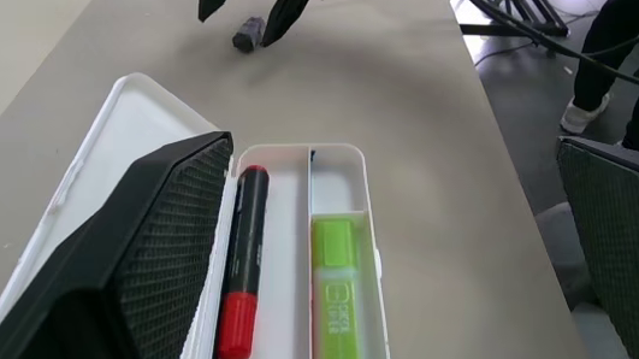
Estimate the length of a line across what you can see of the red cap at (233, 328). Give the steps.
True size ~ 1.6 cm
Endpoints: (221, 327), (253, 331)
Apparent size = sqrt((253 - 221)**2 + (331 - 327)**2) = 32 px
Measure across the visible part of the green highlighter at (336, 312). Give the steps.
True size ~ 2.2 cm
Endpoints: (313, 313), (357, 312)
Apparent size = sqrt((357 - 313)**2 + (313 - 312)**2) = 44 px
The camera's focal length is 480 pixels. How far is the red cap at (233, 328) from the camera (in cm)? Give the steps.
Depth = focal length * true size / apparent size = 480 * 1.6 / 32 = 24.0 cm
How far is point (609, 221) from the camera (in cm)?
8.2
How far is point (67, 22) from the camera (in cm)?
44.2
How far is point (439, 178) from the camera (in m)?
0.32
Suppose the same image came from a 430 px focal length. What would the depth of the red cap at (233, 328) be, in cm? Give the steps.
Depth = focal length * true size / apparent size = 430 * 1.6 / 32 = 21.5 cm
